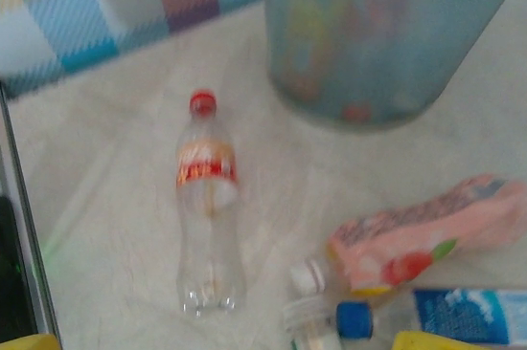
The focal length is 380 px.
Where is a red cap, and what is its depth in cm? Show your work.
Location: (203, 103)
Edges: (203, 89), (203, 116)
Size in pixels = 116 − 89 = 27 px
Actual size ≈ 3.0 cm
Distance = focal length × actual size ÷ size in pixels = 380 × 3.0 ÷ 27 = 42.2 cm
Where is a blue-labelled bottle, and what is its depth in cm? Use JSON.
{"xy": [463, 316], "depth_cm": 27.9}
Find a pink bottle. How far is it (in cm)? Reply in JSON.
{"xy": [434, 231], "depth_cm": 30.1}
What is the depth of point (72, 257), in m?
0.40
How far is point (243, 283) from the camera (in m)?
0.36
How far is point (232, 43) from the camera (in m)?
0.51
